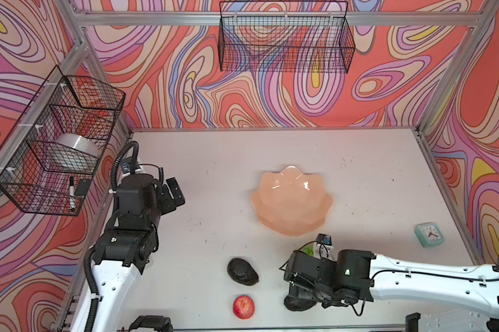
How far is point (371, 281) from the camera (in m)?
0.503
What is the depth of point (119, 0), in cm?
88.9
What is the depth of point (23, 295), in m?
0.726
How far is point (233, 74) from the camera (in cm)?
109.4
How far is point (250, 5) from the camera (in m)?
0.917
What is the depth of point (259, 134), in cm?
126.8
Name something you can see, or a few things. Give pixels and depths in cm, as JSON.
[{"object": "silver tape roll", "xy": [80, 142], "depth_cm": 75.2}]
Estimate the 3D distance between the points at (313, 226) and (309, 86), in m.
0.516
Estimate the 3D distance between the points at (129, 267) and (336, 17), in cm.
83.8
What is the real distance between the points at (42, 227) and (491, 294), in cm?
95.7
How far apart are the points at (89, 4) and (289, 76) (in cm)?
65.1
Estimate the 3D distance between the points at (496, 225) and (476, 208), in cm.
9.7
